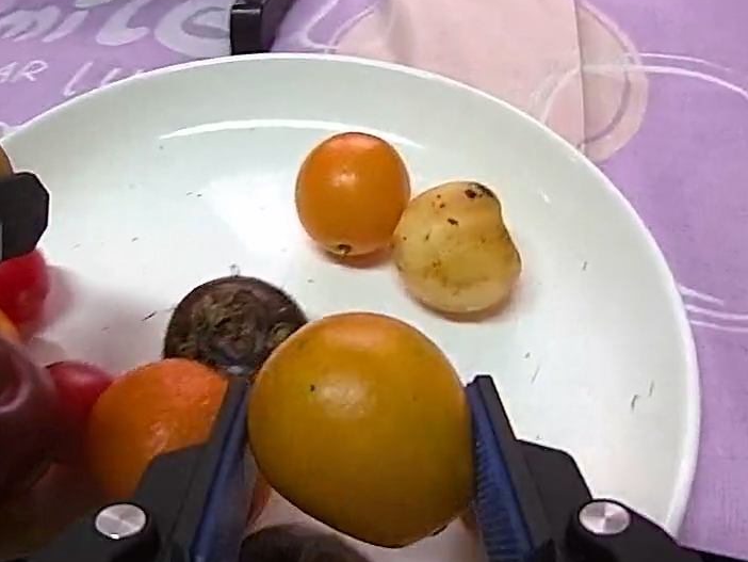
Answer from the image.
<question>distance from camera to the small orange fruit located at (353,181)? Give it in metres. A rough figure will do. Leave out the unit.</question>
<answer>0.20</answer>
<question>Would the pale yellow fruit located at (454,253) go between two walls 0.014 m apart?</question>
<answer>nope</answer>
<question>Need the farther of the pale yellow fruit located at (454,253) and the plate from the camera.</question>
<answer>plate</answer>
